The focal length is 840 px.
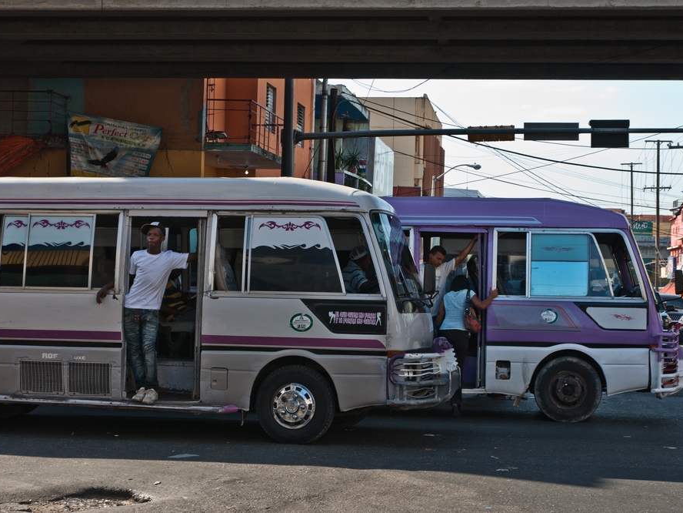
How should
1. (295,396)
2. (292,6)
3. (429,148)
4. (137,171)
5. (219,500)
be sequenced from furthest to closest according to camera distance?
(429,148)
(137,171)
(292,6)
(295,396)
(219,500)

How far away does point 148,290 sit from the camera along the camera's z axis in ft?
28.3

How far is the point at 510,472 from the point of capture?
703 centimetres

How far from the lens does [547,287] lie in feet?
34.1

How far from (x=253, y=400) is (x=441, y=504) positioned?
294 cm

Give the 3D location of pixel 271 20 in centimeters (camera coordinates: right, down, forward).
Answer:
(-118, -395, 1404)

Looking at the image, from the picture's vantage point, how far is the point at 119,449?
7885 mm

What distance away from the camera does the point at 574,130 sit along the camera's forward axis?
698 inches

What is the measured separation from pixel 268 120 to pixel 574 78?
10.5 meters

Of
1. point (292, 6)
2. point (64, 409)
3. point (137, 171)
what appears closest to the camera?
point (64, 409)

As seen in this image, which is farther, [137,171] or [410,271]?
[137,171]

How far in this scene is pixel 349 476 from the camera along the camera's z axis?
22.4 feet

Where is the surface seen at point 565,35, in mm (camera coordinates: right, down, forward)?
(3640, -3590, 13558)

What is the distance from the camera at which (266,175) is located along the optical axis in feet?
85.7

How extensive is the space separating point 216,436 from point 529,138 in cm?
1189

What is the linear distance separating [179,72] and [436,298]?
8.94 m

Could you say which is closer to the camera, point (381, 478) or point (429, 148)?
point (381, 478)

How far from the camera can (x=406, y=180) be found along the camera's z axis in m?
58.0

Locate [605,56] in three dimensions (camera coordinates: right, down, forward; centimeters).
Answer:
(467, -353, 1474)

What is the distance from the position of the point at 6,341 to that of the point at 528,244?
243 inches

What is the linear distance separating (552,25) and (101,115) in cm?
1134

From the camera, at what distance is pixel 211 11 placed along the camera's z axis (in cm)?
1318

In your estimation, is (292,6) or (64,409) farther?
(292,6)
